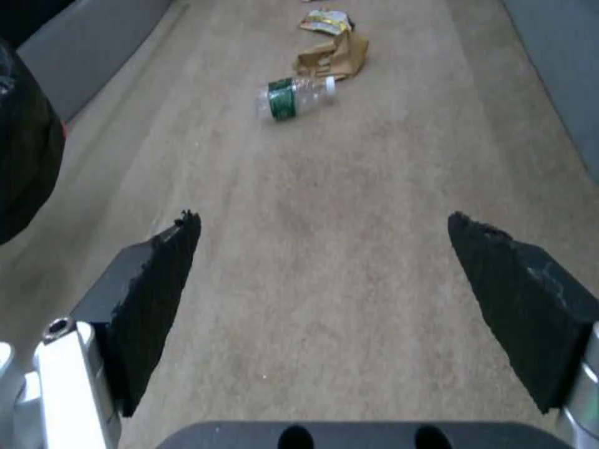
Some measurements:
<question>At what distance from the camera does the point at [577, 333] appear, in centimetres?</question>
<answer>About 7.1 centimetres.</answer>
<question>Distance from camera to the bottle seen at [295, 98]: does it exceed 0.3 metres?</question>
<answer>Yes</answer>
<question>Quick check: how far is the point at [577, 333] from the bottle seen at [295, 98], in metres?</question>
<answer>Around 0.632 metres, point to point.</answer>
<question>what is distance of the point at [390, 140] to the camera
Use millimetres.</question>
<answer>Estimated at 575 millimetres.</answer>
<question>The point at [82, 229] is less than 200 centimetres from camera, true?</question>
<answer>Yes</answer>
